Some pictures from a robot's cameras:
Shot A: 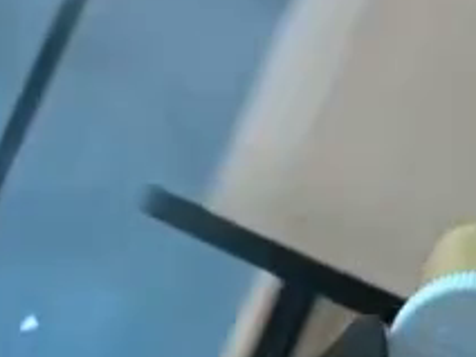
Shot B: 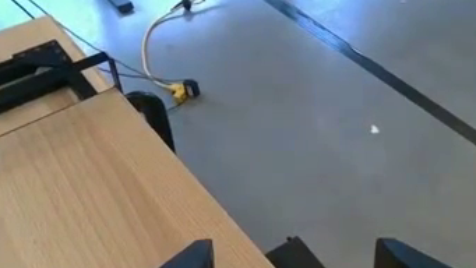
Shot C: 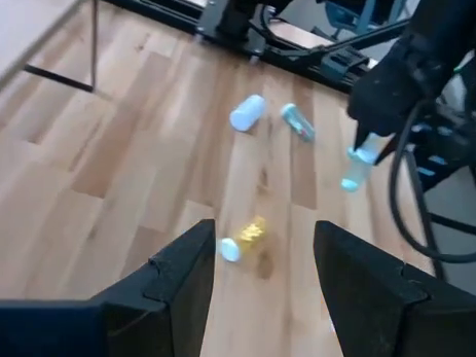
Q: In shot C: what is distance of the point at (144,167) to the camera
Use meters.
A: 0.41 m
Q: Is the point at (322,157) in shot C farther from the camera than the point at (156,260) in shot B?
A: Yes
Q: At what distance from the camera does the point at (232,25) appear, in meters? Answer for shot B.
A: 2.34 m
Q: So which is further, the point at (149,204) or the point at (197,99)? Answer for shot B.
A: The point at (197,99)
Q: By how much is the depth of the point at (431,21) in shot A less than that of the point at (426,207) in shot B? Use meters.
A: 1.22 m
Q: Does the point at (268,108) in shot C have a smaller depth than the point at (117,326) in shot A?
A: Yes
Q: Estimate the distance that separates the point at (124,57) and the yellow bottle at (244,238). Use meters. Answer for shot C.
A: 0.34 m
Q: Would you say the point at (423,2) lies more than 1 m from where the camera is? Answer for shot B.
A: Yes
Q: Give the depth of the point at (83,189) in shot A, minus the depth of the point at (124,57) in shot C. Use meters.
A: 1.14 m
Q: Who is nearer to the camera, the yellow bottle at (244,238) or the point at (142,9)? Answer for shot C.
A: The yellow bottle at (244,238)
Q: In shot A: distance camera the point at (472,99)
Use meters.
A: 0.26 m
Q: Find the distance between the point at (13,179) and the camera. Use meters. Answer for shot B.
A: 0.32 m
